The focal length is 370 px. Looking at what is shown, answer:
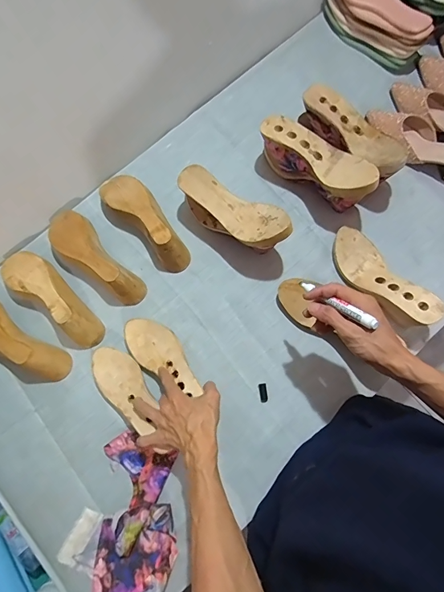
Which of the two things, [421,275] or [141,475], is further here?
[421,275]

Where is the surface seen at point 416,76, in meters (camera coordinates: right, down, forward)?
(0.467, -0.524, 0.878)

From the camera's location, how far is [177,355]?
69.1cm

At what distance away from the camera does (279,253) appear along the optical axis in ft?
2.482

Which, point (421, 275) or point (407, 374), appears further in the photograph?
point (421, 275)

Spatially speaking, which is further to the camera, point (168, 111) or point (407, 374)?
point (168, 111)

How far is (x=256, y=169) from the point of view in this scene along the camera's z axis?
0.804 m

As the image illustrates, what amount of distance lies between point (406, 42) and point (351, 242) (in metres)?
0.481

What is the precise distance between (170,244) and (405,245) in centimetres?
47.3

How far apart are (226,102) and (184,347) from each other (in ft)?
1.874

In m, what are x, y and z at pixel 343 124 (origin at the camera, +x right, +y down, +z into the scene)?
(0.238, -0.336, 0.720)

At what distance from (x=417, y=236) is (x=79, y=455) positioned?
30.86 inches

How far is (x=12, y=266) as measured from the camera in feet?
2.385

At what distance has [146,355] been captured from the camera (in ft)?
2.291

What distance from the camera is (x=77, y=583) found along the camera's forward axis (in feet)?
2.039

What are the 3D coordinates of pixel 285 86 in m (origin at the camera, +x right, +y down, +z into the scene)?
(0.152, -0.498, 0.885)

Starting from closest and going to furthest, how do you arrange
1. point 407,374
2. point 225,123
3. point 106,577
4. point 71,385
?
1. point 407,374
2. point 106,577
3. point 71,385
4. point 225,123

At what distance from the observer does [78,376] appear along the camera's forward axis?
726 mm

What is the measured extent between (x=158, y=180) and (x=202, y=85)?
22.6 cm

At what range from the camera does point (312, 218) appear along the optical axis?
2.524 ft

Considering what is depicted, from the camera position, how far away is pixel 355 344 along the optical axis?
0.468 metres

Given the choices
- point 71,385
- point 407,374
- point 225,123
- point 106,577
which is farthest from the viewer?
point 225,123

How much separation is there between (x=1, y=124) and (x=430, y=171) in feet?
2.724
